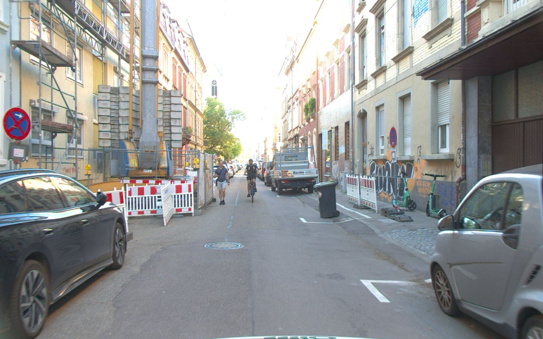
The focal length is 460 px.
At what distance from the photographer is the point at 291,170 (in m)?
24.1

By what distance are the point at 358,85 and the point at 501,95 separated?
11.8 metres

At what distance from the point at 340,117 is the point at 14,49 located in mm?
18495

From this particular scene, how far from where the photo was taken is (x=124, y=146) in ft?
54.9

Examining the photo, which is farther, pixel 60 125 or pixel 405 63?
pixel 405 63

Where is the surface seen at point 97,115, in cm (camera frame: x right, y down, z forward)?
(-788, -217, 2019)

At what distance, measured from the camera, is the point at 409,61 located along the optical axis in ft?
51.4

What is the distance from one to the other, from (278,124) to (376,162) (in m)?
51.9

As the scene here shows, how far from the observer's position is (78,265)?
5.47 meters

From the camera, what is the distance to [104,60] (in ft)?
69.1

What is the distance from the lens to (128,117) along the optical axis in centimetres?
1794

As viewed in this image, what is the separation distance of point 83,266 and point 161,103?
13462 millimetres

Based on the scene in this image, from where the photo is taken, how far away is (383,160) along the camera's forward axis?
60.9 feet

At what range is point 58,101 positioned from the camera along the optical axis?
51.0 feet

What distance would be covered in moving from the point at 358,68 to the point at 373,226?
13.1 metres

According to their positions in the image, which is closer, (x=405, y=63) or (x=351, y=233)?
(x=351, y=233)

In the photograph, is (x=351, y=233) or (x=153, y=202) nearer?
(x=351, y=233)

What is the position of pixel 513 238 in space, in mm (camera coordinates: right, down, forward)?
(1871, 540, 3598)

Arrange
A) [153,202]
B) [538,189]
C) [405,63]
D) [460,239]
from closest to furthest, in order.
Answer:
[538,189] → [460,239] → [405,63] → [153,202]

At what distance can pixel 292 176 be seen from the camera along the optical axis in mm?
24077

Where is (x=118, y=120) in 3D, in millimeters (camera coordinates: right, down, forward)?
(-6199, -1726, 17973)

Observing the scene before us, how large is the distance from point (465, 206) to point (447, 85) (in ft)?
31.3

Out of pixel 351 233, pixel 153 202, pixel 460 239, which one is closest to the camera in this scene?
pixel 460 239
